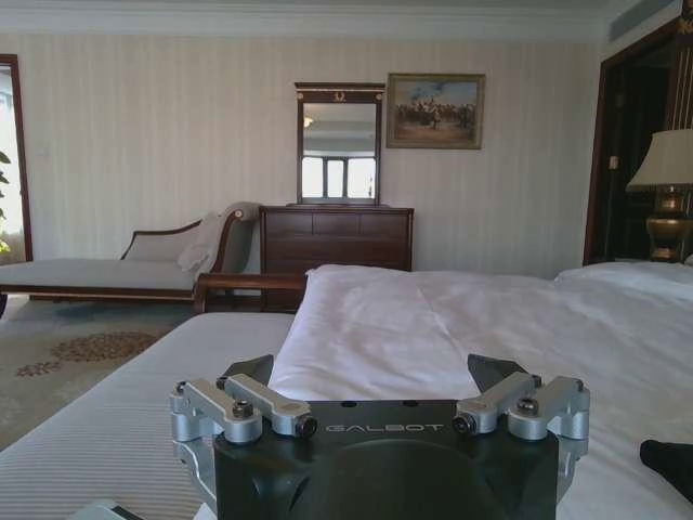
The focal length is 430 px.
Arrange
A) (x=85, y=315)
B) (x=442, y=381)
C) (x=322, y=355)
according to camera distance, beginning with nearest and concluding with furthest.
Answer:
1. (x=442, y=381)
2. (x=322, y=355)
3. (x=85, y=315)

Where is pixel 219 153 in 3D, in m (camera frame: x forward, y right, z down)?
(3.632, -1.108, -0.964)

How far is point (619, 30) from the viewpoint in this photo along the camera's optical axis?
3.257 meters

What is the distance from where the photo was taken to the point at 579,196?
11.955 ft

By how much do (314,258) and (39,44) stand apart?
2939 mm

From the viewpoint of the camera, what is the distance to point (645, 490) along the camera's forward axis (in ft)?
1.248

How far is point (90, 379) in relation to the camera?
6.951 ft

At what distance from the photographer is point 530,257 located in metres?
3.716

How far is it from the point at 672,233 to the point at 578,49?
77.47 inches

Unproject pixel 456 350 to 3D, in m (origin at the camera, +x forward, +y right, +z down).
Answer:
(0.718, 0.180, 0.141)

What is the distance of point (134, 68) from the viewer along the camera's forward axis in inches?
139.75

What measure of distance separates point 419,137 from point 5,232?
13.107 feet

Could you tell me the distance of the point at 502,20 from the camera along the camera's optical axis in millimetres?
3476

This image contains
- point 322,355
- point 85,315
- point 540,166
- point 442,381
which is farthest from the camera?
point 540,166

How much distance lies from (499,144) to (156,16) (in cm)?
303.7

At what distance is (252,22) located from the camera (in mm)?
3495

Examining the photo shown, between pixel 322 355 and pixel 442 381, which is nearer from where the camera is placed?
pixel 442 381

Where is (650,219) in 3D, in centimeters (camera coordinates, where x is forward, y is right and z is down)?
(245.5, 174.0, -27.2)

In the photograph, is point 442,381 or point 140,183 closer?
point 442,381

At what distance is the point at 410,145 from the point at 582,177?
58.48 inches

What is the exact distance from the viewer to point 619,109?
11.153 ft

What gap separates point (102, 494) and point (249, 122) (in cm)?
338.2

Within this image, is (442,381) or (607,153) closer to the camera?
(442,381)
